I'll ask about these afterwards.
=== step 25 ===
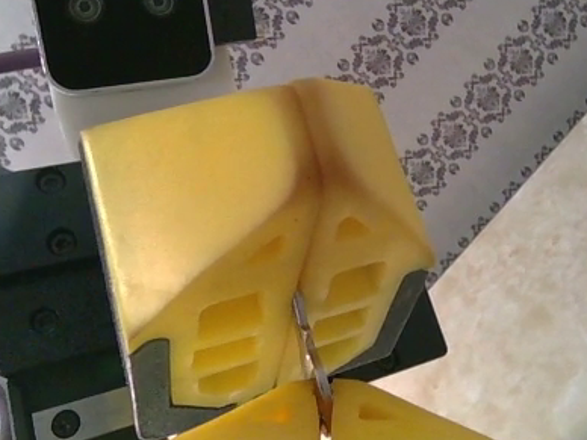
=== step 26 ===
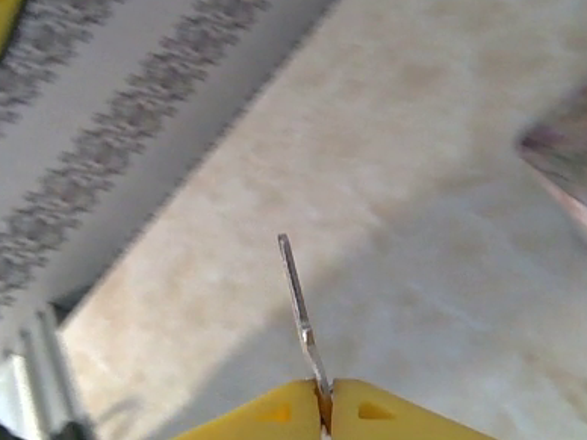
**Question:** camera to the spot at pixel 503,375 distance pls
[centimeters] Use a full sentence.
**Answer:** The distance from the camera to the spot at pixel 503,375 comes out to 33.5 cm.

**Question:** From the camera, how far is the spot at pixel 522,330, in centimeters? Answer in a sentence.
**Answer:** From the viewpoint of this photo, the spot at pixel 522,330 is 34.2 cm away.

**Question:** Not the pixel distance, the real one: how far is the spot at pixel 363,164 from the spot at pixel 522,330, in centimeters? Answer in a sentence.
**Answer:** The actual distance between the spot at pixel 363,164 and the spot at pixel 522,330 is close to 21.7 cm.

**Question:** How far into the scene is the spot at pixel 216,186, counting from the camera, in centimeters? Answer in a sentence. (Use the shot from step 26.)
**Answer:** The camera sees the spot at pixel 216,186 at a depth of 64.7 cm.

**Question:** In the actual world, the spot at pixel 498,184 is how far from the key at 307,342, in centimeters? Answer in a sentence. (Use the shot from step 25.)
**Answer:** From the spot at pixel 498,184 to the key at 307,342 it is 69.7 cm.

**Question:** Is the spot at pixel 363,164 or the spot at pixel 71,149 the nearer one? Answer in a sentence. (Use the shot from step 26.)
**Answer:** Looking at the spot at pixel 363,164 and the spot at pixel 71,149, what sits nearer the lens is the spot at pixel 363,164.

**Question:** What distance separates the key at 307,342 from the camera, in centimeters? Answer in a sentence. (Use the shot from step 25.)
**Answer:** Along the camera's viewing axis, the key at 307,342 is 9.3 cm out.

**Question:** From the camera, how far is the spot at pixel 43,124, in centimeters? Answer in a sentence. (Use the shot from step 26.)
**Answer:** From where the picture was taken, the spot at pixel 43,124 is about 67.2 cm away.

